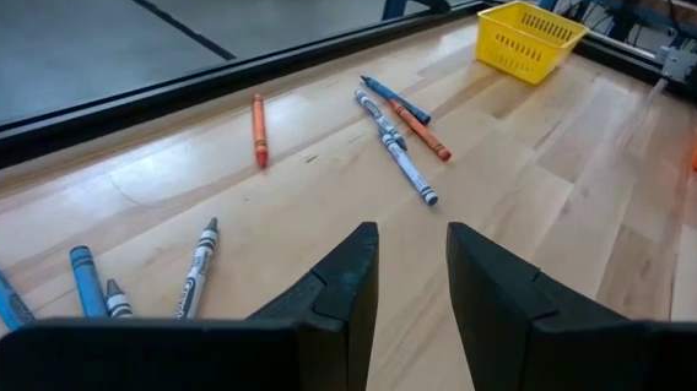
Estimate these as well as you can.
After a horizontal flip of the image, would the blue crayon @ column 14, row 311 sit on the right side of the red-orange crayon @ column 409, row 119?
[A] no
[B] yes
B
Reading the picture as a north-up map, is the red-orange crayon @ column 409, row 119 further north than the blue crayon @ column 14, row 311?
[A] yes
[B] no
A
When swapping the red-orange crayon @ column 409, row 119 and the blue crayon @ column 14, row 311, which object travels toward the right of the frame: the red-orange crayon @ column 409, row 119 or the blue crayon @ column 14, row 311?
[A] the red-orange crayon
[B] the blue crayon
B
